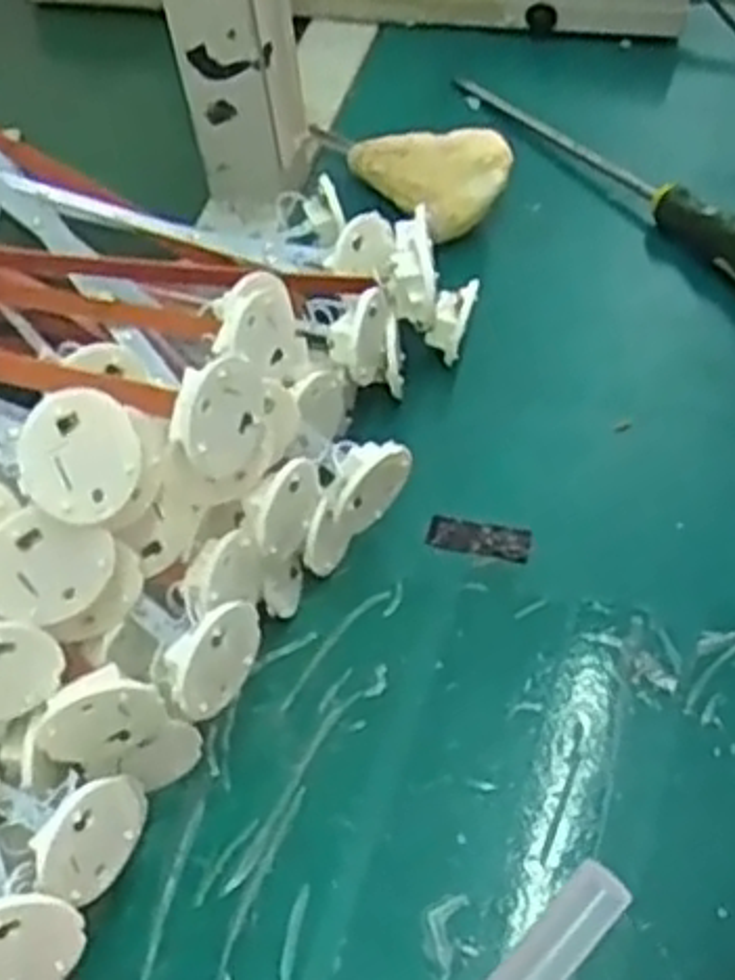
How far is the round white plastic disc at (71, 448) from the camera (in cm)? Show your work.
Edge pixels: (80, 387), (80, 526)
True size ≈ 4.1 cm
Apparent size = 526 - 387 = 139 px
Focal length ≈ 1170 px
Depth = focal length * true size / apparent size = 1170 * 4.1 / 139 = 34.5 cm
